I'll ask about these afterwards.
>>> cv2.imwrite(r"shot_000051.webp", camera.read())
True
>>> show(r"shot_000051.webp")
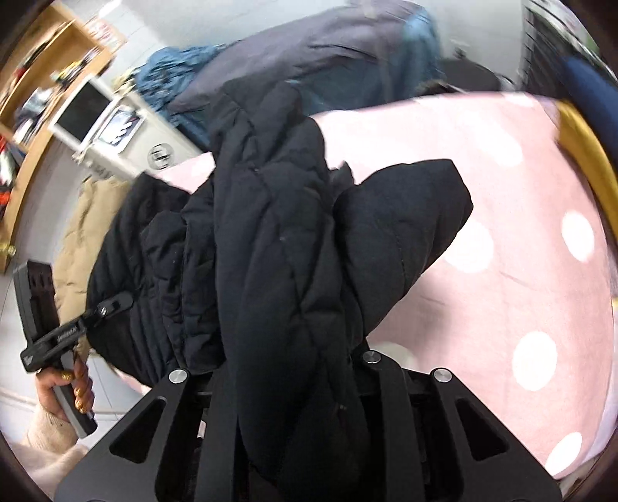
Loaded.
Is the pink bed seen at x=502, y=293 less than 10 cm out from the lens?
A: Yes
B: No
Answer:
B
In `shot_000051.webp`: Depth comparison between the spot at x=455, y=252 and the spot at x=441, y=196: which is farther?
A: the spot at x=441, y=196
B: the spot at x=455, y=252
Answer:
B
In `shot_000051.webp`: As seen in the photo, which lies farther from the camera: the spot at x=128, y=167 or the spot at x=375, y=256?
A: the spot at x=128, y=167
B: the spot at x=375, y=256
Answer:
A
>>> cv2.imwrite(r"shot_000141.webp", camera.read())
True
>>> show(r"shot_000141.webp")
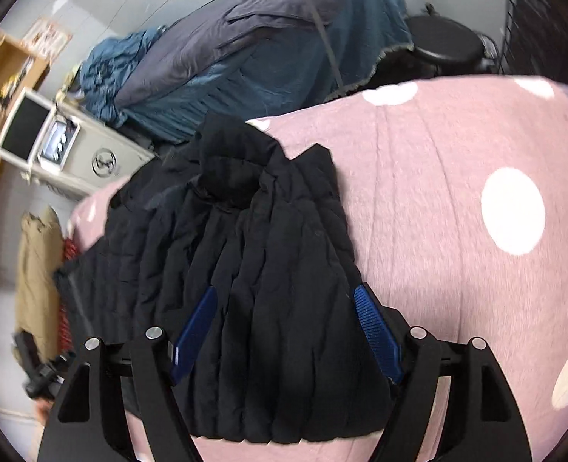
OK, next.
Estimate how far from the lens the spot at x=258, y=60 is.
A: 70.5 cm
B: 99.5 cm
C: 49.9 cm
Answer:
C
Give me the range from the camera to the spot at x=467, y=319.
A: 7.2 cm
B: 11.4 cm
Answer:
B
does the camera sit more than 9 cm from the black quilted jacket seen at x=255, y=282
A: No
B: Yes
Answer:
B
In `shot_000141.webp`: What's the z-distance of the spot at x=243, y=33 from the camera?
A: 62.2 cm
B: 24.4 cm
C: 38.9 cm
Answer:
C
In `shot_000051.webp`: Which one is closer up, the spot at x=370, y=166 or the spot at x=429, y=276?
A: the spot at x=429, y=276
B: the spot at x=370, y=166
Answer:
A
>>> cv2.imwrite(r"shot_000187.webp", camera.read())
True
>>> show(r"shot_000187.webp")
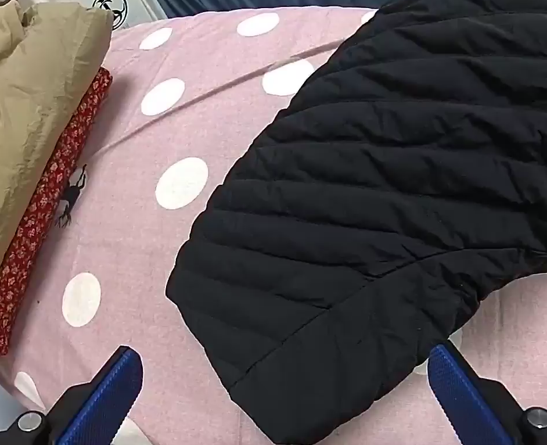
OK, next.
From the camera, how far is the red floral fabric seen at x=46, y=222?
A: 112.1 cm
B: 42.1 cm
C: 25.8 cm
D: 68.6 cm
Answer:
B
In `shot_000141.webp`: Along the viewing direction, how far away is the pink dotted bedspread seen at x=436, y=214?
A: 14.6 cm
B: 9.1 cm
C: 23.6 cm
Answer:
A
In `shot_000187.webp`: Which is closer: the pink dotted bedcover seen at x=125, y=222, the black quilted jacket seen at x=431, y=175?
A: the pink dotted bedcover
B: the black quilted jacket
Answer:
B
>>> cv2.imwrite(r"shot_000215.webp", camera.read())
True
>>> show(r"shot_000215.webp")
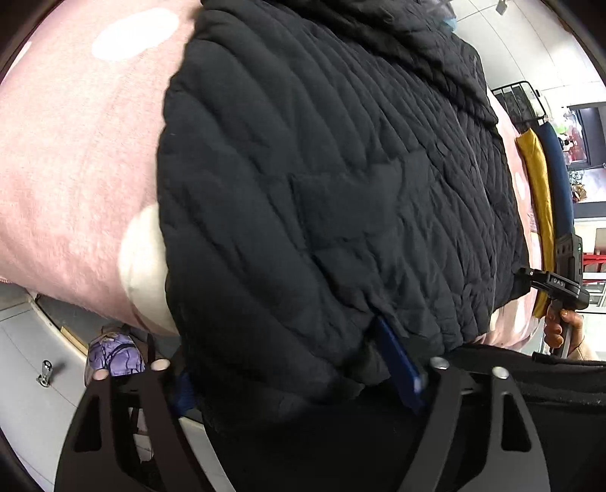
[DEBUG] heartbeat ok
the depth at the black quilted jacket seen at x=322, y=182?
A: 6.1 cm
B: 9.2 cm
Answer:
B
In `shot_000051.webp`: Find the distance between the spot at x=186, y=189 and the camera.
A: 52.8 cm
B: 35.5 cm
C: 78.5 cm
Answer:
A
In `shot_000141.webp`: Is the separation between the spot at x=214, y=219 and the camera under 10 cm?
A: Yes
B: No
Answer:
B
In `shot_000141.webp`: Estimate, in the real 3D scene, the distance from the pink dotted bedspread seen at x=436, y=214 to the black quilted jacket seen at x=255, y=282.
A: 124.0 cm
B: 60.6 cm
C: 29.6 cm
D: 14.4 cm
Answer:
D
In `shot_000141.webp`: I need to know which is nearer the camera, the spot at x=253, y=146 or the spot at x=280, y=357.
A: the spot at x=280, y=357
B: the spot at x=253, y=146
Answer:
A
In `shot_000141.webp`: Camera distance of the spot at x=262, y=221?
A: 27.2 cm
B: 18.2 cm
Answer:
B
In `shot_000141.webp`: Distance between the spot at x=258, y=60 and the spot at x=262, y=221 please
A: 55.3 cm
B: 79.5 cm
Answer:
A
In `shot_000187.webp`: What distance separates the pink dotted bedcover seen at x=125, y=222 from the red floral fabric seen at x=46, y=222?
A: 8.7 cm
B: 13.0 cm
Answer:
B
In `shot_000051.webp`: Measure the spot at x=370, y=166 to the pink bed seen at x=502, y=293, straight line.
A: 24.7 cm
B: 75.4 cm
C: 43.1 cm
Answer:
A
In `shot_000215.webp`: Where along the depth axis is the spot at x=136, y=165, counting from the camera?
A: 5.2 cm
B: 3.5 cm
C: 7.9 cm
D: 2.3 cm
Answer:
C
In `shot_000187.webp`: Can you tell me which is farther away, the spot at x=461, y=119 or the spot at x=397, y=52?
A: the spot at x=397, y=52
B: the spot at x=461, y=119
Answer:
A
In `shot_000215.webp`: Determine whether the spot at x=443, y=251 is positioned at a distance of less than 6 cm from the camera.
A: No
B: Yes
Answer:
A
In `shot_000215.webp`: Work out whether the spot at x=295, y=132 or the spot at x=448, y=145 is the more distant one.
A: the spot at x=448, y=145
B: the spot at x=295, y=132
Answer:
A
